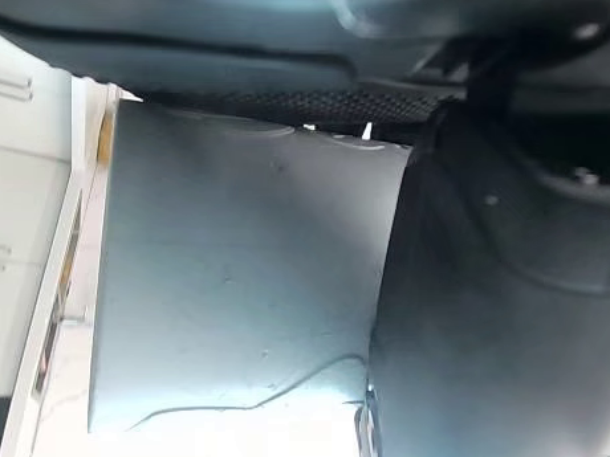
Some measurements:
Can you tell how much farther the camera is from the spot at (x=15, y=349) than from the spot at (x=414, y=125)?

120.0 cm.

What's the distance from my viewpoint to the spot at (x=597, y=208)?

4.5 cm.

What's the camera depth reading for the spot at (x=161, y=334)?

7.4 cm.

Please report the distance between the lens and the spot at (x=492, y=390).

5.7 cm.

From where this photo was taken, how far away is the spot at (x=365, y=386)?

7.9 cm.

